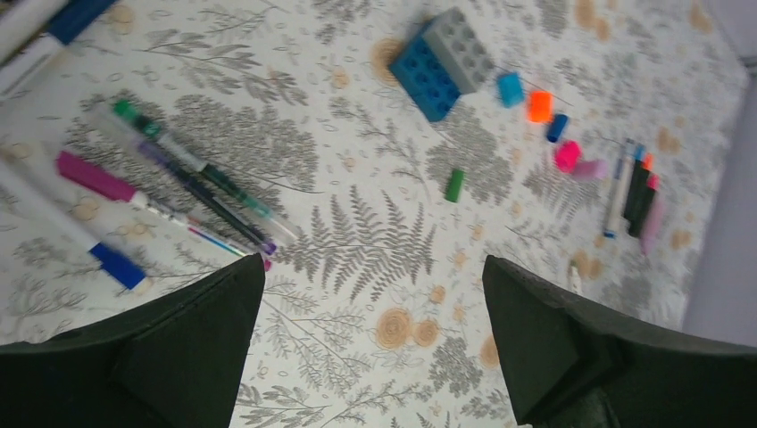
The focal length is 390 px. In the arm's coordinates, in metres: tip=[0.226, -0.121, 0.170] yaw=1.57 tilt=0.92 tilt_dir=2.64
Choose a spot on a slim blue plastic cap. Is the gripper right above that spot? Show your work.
Slim blue plastic cap: at (121, 269)
Going straight down, the gripper lands at: (263, 225)
Error right in the picture ≈ -0.088 m
Error up in the picture ≈ -0.022 m
Picture right, in the arm's axes = (cos(yaw), sin(yaw)) = (cos(1.57), sin(1.57)) = (0.001, 1.000)
Picture up, in the arm's axes = (-sin(yaw), cos(yaw)) = (-1.000, 0.001)
Move = error right · picture right + error up · picture up = -0.088 · (0.001, 1.000) + (-0.022) · (-1.000, 0.001) = (0.022, -0.088) m
Target = tip + move = (0.226, -0.121) + (0.022, -0.088) = (0.248, -0.209) m
Distance to move = √(0.022² + (-0.088)²) = 0.091 m
Lined up (within 0.02 m)? 0.091 ≥ 0.02, so no
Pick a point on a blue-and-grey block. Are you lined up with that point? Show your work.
Blue-and-grey block: at (455, 46)
Going straight down, the gripper lands at: (263, 225)
Error right in the picture ≈ 0.144 m
Error up in the picture ≈ 0.140 m
Picture right, in the arm's axes = (cos(yaw), sin(yaw)) = (cos(1.57), sin(1.57)) = (0.001, 1.000)
Picture up, in the arm's axes = (-sin(yaw), cos(yaw)) = (-1.000, 0.001)
Move = error right · picture right + error up · picture up = 0.144 · (0.001, 1.000) + 0.140 · (-1.000, 0.001) = (-0.140, 0.144) m
Target = tip + move = (0.226, -0.121) + (-0.140, 0.144) = (0.086, 0.023) m
Distance to move = √((-0.140)² + 0.144²) = 0.201 m
Lined up (within 0.02 m)? 0.201 ≥ 0.02, so no
